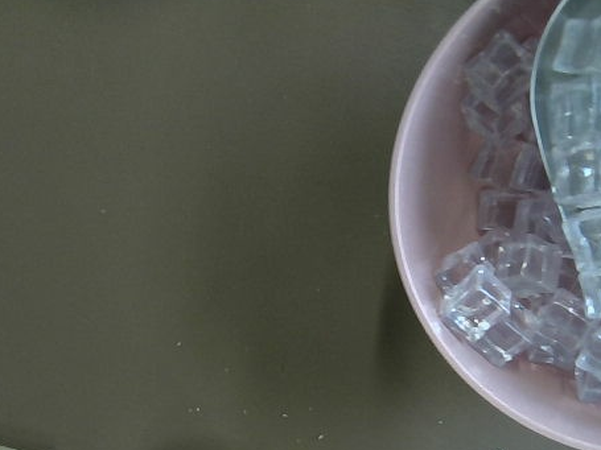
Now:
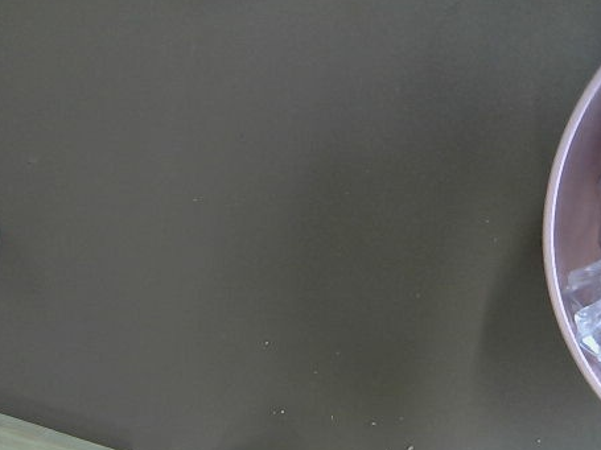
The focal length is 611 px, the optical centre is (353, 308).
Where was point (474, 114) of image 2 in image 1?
[359, 115]
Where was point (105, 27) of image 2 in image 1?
[11, 52]
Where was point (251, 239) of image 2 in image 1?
[159, 245]
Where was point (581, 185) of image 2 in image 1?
[451, 175]
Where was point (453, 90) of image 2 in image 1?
[338, 94]
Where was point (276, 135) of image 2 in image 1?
[177, 145]
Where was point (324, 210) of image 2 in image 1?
[225, 214]
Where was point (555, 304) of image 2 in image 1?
[406, 283]
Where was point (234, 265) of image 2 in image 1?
[144, 271]
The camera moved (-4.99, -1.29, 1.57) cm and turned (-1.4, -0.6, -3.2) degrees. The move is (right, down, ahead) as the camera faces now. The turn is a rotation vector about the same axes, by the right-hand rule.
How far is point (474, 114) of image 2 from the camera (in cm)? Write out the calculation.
Same point in image 1: (359, 115)
Lens distortion: small
With the camera's turn undone = (359, 115) rotated by (1.4, 0.6, 3.2) degrees = (377, 99)
Shift in x = 377 - 474 = -97 px
Pixels from centre = 377 - 353 = 24 px
Depth = (focal length * move right - pixels from centre * move ahead) / shift = (611 * (-4.99) - 24 * 1.57) / (-97) = (-3048.89 - 37.68) / (-97) = -3086.57 / (-97) = 31.8 cm
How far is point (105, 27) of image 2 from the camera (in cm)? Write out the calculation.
Same point in image 1: (11, 52)
Lens distortion: small
With the camera's turn undone = (11, 52) rotated by (1.4, 0.6, 3.2) degrees = (31, 17)
Shift in x = 31 - 105 = -74 px
Pixels from centre = 31 - 353 = -322 px
Depth = (focal length * move right - pixels from centre * move ahead) / shift = (611 * (-4.99) - (-322) * 1.57) / (-74) = (-3048.89 - (-505.54)) / (-74) = -2543.35 / (-74) = 34.4 cm
